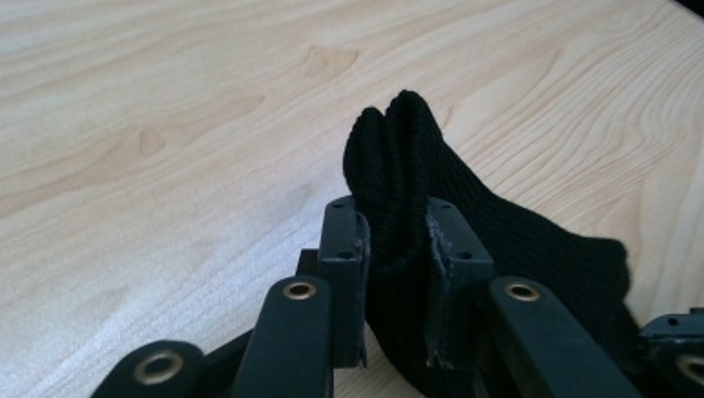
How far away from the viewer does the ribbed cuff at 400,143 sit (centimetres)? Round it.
13 cm.

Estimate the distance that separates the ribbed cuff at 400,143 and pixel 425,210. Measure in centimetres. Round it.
3 cm.

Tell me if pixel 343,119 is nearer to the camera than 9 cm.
No.

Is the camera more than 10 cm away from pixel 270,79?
Yes.

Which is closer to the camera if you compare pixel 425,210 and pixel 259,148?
Pixel 425,210.

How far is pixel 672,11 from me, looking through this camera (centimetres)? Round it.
33 cm.

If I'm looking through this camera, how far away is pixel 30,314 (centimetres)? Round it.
13 cm.

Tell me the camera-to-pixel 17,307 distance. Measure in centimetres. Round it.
13 cm.

